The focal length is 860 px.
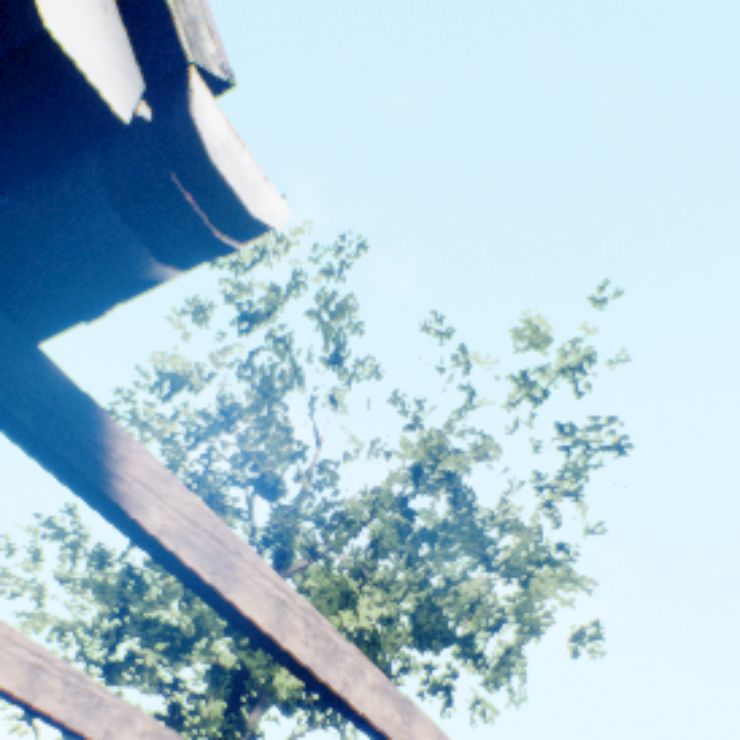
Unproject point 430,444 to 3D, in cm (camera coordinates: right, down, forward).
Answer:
(152, 204, 2211)

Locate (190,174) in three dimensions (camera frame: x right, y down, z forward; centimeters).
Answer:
(-27, -28, 135)

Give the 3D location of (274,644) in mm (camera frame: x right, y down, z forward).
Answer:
(-220, 629, 1883)

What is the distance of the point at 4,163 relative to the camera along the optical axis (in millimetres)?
1371

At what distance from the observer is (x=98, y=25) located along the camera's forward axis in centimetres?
135

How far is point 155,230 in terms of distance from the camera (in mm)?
1422

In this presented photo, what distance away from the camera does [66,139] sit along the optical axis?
134 centimetres

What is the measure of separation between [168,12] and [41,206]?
0.36 meters

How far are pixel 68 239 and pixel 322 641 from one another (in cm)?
112

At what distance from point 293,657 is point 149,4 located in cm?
132

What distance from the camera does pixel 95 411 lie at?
1616 millimetres

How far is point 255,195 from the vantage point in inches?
56.0

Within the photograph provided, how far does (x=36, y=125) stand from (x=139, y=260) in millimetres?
246

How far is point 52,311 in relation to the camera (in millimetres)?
1542

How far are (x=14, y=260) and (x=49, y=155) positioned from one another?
211 millimetres

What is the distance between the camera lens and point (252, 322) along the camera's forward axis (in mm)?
20924

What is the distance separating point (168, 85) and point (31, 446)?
63cm

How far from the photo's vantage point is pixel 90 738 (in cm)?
229
